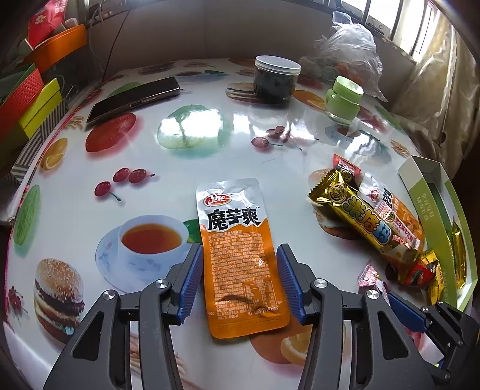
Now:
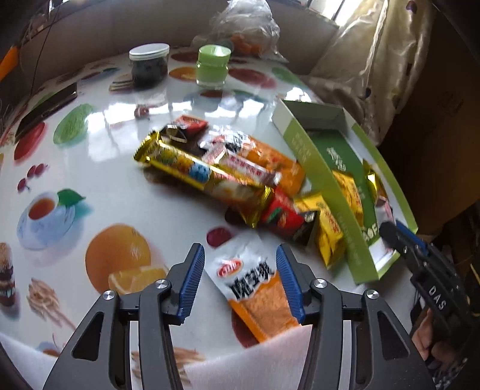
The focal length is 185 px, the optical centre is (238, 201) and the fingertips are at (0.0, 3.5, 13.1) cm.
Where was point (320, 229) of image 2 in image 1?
[435, 282]
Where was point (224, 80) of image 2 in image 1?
[354, 119]
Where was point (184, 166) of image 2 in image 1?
[371, 224]
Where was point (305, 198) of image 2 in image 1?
[427, 255]
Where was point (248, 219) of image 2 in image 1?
[401, 277]
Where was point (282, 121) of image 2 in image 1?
[409, 176]
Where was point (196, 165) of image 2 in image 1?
[381, 225]
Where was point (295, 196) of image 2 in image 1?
[421, 253]
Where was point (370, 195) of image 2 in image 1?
[454, 248]
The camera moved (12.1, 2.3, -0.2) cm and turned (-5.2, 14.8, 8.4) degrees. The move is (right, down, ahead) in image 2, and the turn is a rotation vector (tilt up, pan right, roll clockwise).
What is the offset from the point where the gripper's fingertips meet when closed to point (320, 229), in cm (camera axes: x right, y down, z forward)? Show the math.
Same point in image 1: (435, 282)
Lens distortion: too large to triangulate
Estimated depth ≈ 16.0 cm
Right of the camera ≈ 7.7 cm
Down from the camera ≈ 2.6 cm
From the fingertips = (right, down, depth) - fingertips = (7.7, 2.6, 16.0) - (0.0, 3.5, 13.1) = (7.7, -0.9, 2.9) cm
If I closed now, would that point be between the fingertips? no
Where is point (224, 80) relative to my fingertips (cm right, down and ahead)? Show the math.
Same point in image 1: (354, 119)
Lens distortion: too large to triangulate
Estimated depth ≈ 25.7 cm
Right of the camera ≈ -2.3 cm
Down from the camera ≈ -19.9 cm
From the fingertips = (right, down, depth) - fingertips = (-2.3, -19.9, 25.7) - (0.0, 3.5, 13.1) = (-2.3, -23.4, 12.6) cm
If I closed now, would that point be between the fingertips? no
